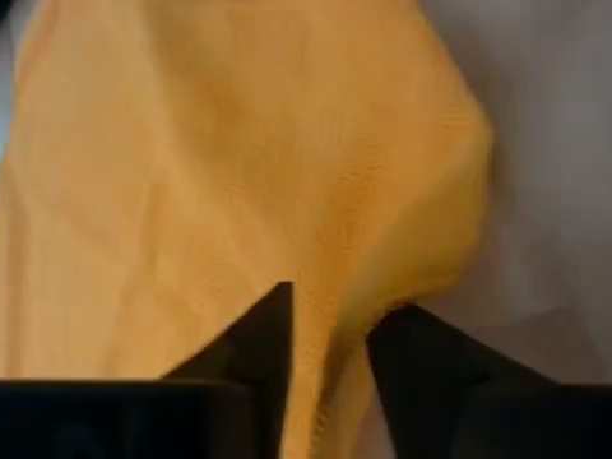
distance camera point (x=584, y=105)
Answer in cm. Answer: about 11.4 cm
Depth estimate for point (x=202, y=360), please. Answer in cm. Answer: about 6.3 cm
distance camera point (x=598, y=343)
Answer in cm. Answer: about 10.6 cm
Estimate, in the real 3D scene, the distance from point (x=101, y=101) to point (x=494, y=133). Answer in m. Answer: about 0.222 m
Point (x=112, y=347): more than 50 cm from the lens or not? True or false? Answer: false
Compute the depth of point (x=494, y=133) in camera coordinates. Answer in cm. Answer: about 12.6 cm
